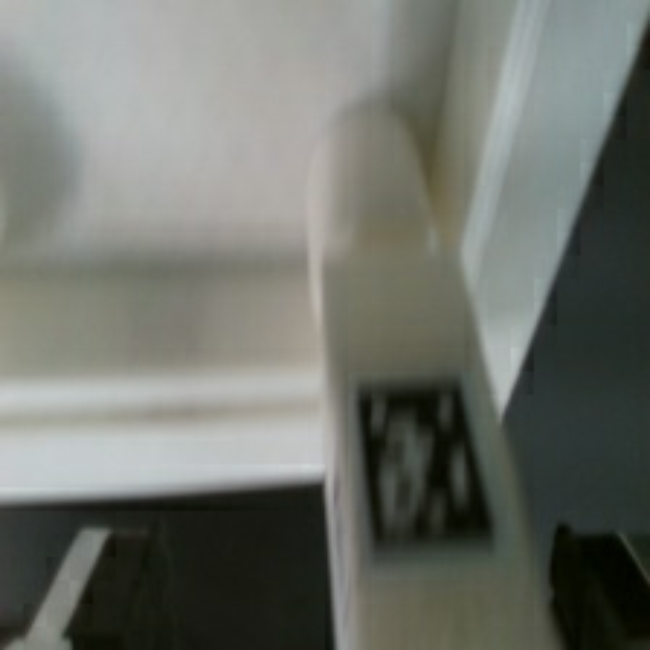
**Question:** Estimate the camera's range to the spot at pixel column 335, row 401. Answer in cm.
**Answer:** The picture puts the spot at pixel column 335, row 401 at a depth of 9.1 cm.

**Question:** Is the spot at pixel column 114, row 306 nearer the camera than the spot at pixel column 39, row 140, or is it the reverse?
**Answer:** Comparing the spot at pixel column 114, row 306 with the spot at pixel column 39, row 140, the nearer to the camera is the spot at pixel column 39, row 140.

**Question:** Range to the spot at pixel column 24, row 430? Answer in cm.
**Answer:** The spot at pixel column 24, row 430 has a depth from the camera of 13.0 cm.

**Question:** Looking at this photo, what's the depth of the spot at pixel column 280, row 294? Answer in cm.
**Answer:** The spot at pixel column 280, row 294 is at a depth of 14.5 cm.

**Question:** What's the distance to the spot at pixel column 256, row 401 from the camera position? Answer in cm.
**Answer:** From where the picture was taken, the spot at pixel column 256, row 401 is about 13.5 cm away.

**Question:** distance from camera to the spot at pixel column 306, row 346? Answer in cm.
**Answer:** The z-distance from the camera to the spot at pixel column 306, row 346 is 13.9 cm.

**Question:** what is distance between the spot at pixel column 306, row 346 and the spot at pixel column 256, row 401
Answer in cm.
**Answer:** In the real scene, the spot at pixel column 306, row 346 and the spot at pixel column 256, row 401 are separated by 1.7 cm, point to point.

